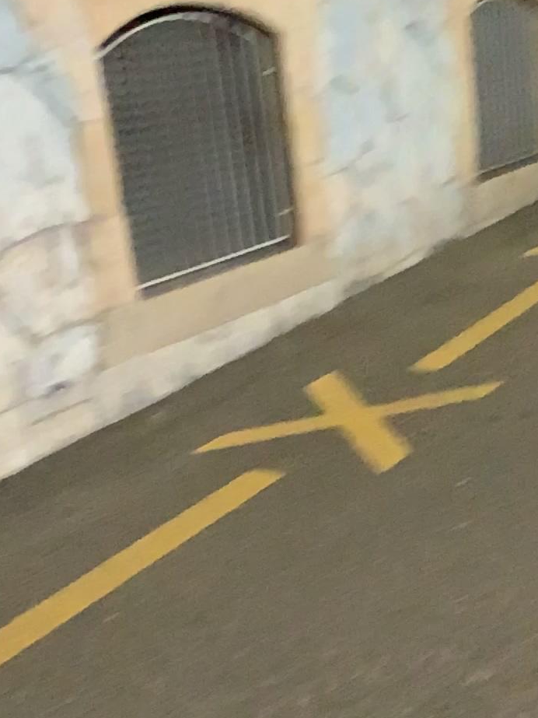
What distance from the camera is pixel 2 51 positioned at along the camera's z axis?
4.45 metres

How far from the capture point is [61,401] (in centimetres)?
463

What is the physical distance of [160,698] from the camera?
278cm

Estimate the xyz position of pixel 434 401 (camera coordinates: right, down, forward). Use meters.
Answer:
(0.62, 0.16, 4.66)

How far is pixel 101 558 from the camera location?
3623mm

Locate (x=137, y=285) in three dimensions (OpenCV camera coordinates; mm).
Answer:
(-519, -287, 4931)

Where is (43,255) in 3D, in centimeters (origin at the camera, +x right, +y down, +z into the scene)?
(-82, -37, 456)

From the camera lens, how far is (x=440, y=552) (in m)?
3.35

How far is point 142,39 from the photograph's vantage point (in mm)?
4941

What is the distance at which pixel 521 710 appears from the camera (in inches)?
101

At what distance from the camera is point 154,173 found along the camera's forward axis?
4.99m

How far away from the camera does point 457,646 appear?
112 inches
